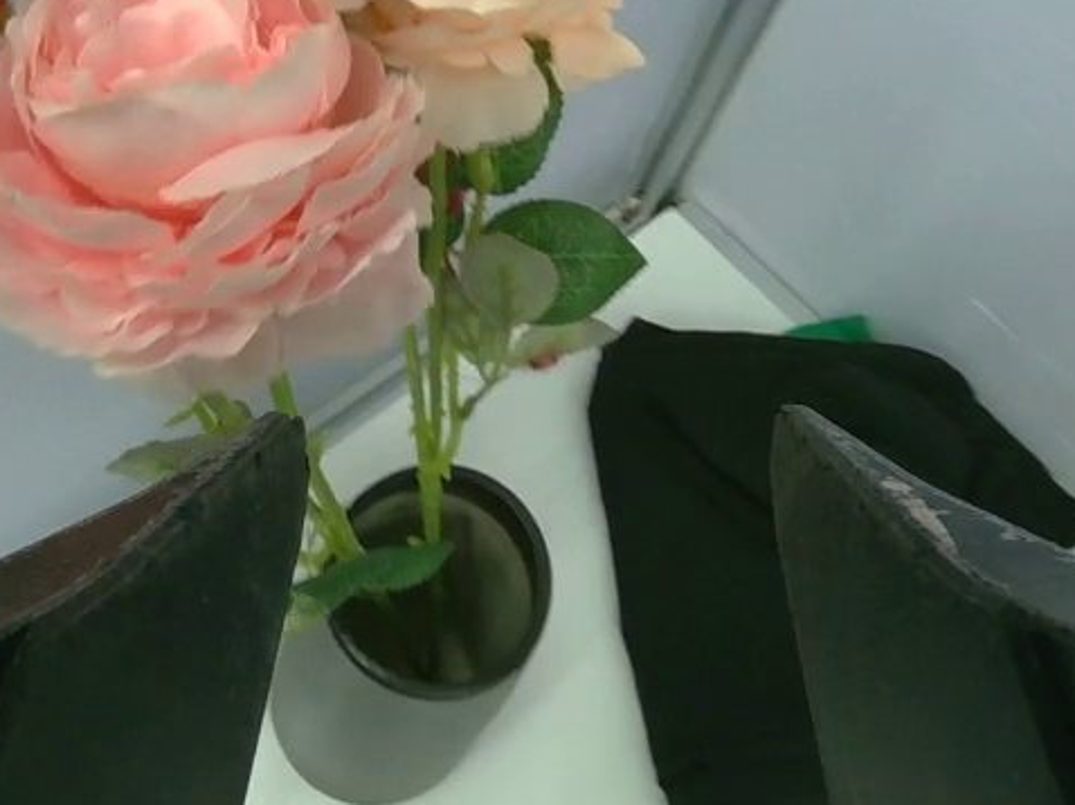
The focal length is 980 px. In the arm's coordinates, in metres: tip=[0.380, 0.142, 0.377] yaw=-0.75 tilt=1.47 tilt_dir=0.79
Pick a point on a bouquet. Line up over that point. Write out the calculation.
Bouquet: at (219, 129)
Where the gripper would land: (410, 668)
Gap right in the picture ≈ -0.049 m
Gap up in the picture ≈ 0.019 m
Picture right, in the arm's axes = (cos(yaw), sin(yaw)) = (cos(-0.75), sin(-0.75)) = (0.732, -0.682)
Picture up, in the arm's axes = (-sin(yaw), cos(yaw)) = (0.682, 0.732)
Move = gap right × picture right + gap up × picture up = -0.049 × (0.732, -0.682) + 0.019 × (0.682, 0.732) = (-0.023, 0.047) m
New position = tip + move = (0.380, 0.142) + (-0.023, 0.047) = (0.357, 0.189) m
Length of the move = √((-0.023)² + 0.047²) = 0.052 m
Lined up before the move (within 0.02 m)? 0.052 ≥ 0.02, so no
